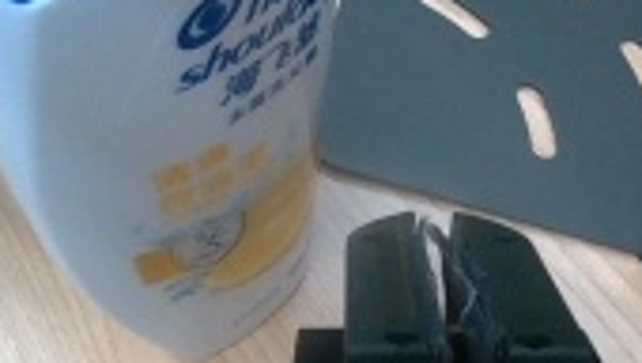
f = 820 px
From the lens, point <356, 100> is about 242 mm away.
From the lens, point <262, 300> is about 187 mm away.
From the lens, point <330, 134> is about 235 mm away.
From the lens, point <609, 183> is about 232 mm away.
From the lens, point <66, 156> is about 108 mm away.
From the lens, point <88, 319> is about 206 mm away.
